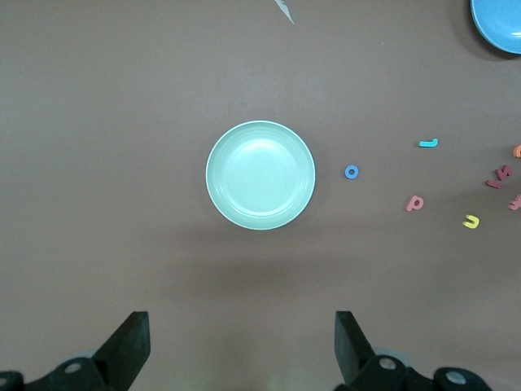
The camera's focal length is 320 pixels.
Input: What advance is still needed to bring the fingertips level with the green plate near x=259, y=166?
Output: 42.7 cm
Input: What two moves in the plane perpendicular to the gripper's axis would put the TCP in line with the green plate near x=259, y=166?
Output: right: 0.3 cm, then up: 8.5 cm
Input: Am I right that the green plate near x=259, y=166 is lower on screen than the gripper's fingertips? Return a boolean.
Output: false
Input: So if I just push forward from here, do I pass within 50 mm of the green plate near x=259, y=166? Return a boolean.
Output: false
